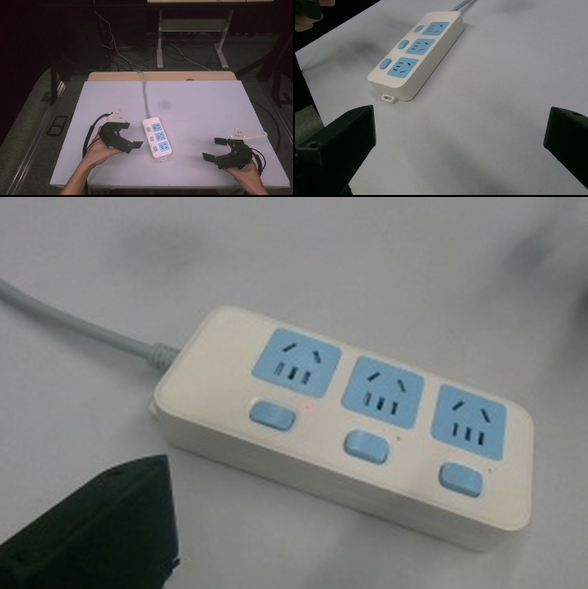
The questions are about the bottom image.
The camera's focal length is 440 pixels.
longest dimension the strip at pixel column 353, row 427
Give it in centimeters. 16.6
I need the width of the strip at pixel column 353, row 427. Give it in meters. 0.074
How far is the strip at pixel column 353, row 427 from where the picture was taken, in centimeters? 19.1
